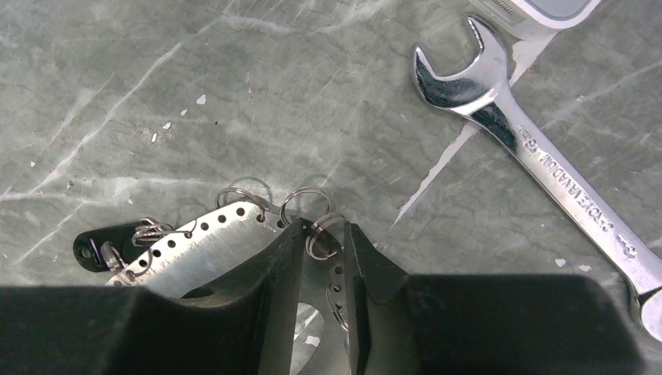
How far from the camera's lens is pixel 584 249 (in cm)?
14.6

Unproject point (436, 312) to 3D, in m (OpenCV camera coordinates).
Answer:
(0.009, 0.012, 0.032)

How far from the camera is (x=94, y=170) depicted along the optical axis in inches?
6.37

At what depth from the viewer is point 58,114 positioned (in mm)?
157

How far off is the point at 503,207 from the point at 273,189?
101mm

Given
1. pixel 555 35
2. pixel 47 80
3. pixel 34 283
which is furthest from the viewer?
pixel 34 283

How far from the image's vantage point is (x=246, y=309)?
0.204ft

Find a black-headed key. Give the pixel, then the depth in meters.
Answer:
(96, 244), 0.168 meters

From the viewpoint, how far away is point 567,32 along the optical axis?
12.7 centimetres

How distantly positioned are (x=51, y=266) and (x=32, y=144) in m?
0.065

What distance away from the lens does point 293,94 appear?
14.3 centimetres

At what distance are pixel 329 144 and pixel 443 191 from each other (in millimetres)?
53

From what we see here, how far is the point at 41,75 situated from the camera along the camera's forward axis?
153 mm

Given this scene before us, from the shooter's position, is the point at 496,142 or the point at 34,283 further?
the point at 34,283

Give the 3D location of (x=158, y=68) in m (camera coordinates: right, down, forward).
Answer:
(-0.078, -0.051, 0.146)

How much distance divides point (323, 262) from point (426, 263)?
0.157 ft

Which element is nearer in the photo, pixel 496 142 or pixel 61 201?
pixel 496 142

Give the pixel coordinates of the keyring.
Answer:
(190, 232)

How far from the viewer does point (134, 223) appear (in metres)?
0.166
